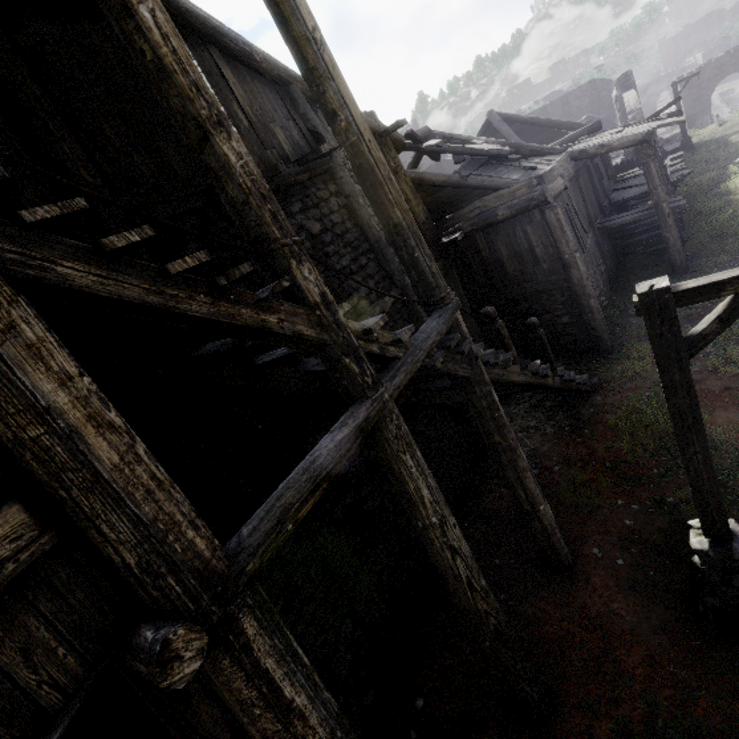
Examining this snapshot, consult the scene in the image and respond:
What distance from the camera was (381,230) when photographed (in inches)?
364

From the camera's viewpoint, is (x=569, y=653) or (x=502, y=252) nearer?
(x=569, y=653)

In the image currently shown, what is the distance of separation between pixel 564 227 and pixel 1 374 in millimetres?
13106

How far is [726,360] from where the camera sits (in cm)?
1060

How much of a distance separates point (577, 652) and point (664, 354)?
4519 millimetres

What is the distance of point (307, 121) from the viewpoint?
7971mm

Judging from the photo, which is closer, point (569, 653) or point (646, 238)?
point (569, 653)

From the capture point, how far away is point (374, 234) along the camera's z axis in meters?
8.74

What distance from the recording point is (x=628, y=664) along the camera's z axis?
5.88 metres

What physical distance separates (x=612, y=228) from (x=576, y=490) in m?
14.7

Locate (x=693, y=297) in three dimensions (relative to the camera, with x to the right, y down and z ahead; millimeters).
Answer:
(3209, -713, 4400)

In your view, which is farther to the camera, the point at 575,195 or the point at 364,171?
the point at 575,195

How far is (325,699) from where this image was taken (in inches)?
121

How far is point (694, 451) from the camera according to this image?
5148mm

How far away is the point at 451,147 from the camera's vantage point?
13291 millimetres

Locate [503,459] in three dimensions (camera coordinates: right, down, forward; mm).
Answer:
(2076, 1409, 6736)

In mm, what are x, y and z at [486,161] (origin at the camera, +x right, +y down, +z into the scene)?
(3780, -6812, 14145)

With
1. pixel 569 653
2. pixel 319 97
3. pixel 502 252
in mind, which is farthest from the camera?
pixel 502 252

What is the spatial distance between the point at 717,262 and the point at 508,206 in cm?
820

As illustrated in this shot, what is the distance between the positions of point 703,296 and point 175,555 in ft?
16.9

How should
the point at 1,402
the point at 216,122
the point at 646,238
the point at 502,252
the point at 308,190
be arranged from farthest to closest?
the point at 646,238 → the point at 502,252 → the point at 308,190 → the point at 216,122 → the point at 1,402

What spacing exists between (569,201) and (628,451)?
887 centimetres

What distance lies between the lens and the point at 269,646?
277cm
